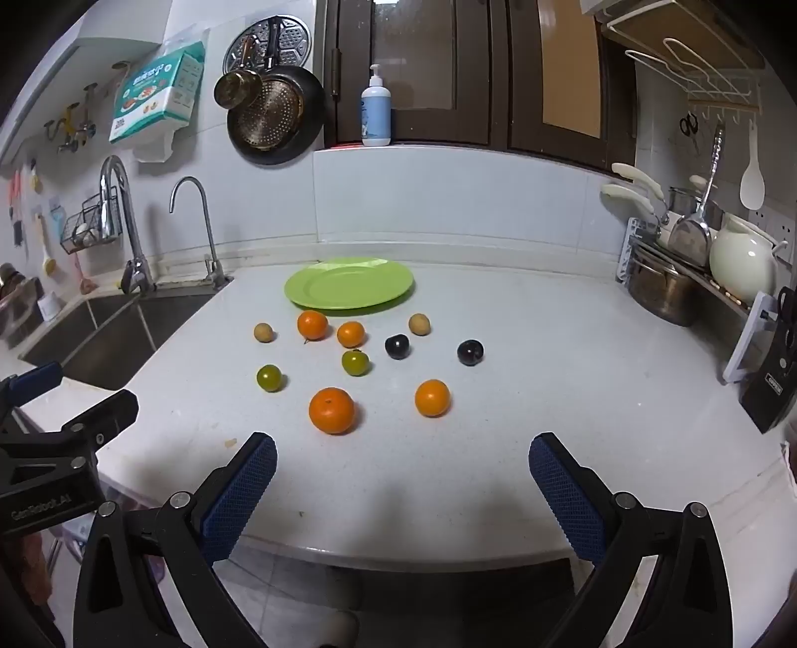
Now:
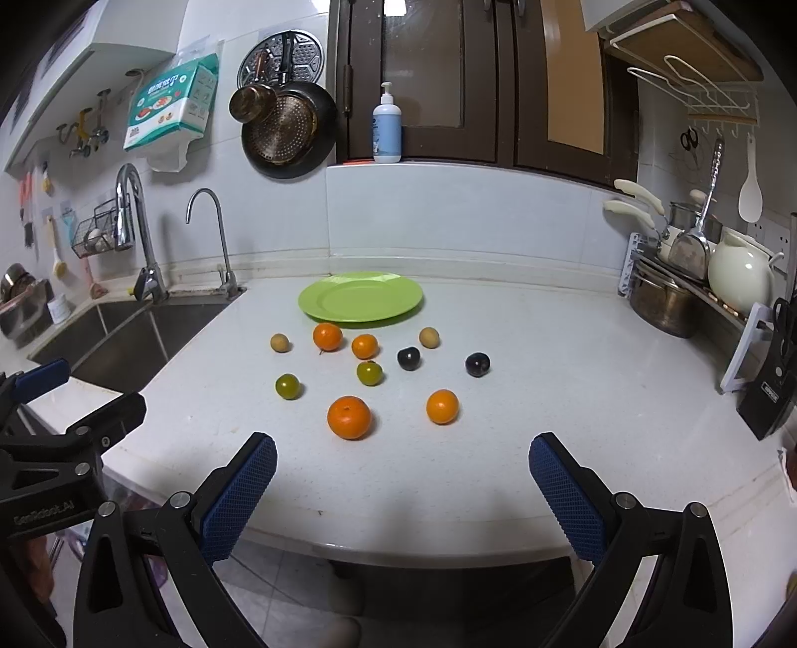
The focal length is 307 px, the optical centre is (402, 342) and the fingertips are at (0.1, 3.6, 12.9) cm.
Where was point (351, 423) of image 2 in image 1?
[333, 416]
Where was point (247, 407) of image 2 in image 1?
[229, 401]
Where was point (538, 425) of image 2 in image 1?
[536, 417]
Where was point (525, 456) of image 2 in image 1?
[524, 455]
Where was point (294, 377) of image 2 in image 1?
[276, 368]
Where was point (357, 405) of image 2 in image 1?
[341, 397]
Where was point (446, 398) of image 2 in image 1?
[436, 389]
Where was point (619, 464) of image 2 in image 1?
[620, 457]
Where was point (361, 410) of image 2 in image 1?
[344, 402]
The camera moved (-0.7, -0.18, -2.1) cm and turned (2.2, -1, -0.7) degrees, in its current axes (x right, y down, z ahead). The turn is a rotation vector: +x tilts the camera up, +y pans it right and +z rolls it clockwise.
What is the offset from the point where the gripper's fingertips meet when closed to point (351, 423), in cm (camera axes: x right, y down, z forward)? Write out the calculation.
Match in image 1: (333, 416)
Lens distortion: small
Corrected for the turn = (333, 416) rotated by (-2.2, 1, 0.7) degrees = (337, 427)
Disparity in x = 337 - 351 = -14 px
Pixels from centre = 337 - 402 = -65 px
Depth = (focal length * move right - pixels from centre * move ahead) / disparity = (307 * (-0.7) - (-65) * (-2.1)) / (-14) = (-214.9 - 136.5) / (-14) = -351.4 / (-14) = 25.1 cm
Right of the camera: about -4.4 cm
Down from the camera: about 6.8 cm
Offset = (right, down, depth) - fingertips = (-4.4, 6.8, 25.1) - (0.1, 3.6, 12.9) = (-4.5, 3.2, 12.2) cm
Is that point where the fingertips would close? no
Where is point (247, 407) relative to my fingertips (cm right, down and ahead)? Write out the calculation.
Match in image 1: (229, 401)
Lens distortion: too large to triangulate
Depth: about 30.6 cm
Right of the camera: about -17.3 cm
Down from the camera: about 7.2 cm
Offset = (right, down, depth) - fingertips = (-17.3, 7.2, 30.6) - (0.1, 3.6, 12.9) = (-17.4, 3.6, 17.7) cm
Is that point where the fingertips would close? no
